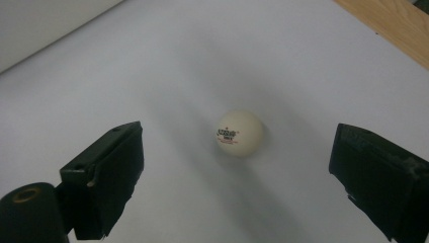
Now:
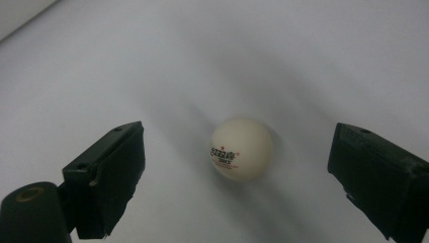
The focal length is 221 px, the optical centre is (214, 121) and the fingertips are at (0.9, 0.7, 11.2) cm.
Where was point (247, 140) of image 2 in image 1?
[244, 124]
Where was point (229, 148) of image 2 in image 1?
[231, 128]
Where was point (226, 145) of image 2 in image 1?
[229, 126]
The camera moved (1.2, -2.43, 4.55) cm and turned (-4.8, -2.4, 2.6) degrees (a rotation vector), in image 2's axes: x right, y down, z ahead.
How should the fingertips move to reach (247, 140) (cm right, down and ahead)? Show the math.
Match in image 1: (244, 124)
Lens distortion: small
Corrected for the turn = (244, 124) rotated by (4.8, 2.4, -2.6) degrees = (253, 104)
Disparity in y = 104 - 140 = -36 px
Pixels from centre = 104 - 121 = -17 px
Depth = (focal length · move down - pixels from centre · move ahead) / disparity = (221 · (-2.43) - (-17) · 4.55) / (-36) = (-537.03 - (-77.35)) / (-36) = -459.68 / (-36) = 12.8 cm
Right of the camera = (x - centre x) · depth / focal length = (247 - 214) · 12.8 / 221 = 1.9 cm
Down from the camera = (y - centre y) · depth / focal length = (140 - 121) · 12.8 / 221 = 1.1 cm
Offset = (right, down, depth) - fingertips = (1.9, 1.1, 12.8) - (0.9, 0.7, 11.2) = (1.0, 0.4, 1.6) cm
Between the fingers? maybe
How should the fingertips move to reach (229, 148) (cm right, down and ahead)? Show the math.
Match in image 1: (231, 128)
Lens distortion: small
Corrected for the turn = (231, 128) rotated by (4.8, 2.4, -2.6) degrees = (240, 108)
Disparity in y = 108 - 148 = -40 px
Pixels from centre = 108 - 121 = -13 px
Depth = (focal length · move down - pixels from centre · move ahead) / disparity = (221 · (-2.43) - (-13) · 4.55) / (-40) = (-537.03 - (-59.15)) / (-40) = -477.88 / (-40) = 11.9 cm
Right of the camera = (x - centre x) · depth / focal length = (229 - 214) · 11.9 / 221 = 0.8 cm
Down from the camera = (y - centre y) · depth / focal length = (148 - 121) · 11.9 / 221 = 1.5 cm
Offset = (right, down, depth) - fingertips = (0.8, 1.5, 11.9) - (0.9, 0.7, 11.2) = (-0.1, 0.8, 0.7) cm
Between the fingers? yes
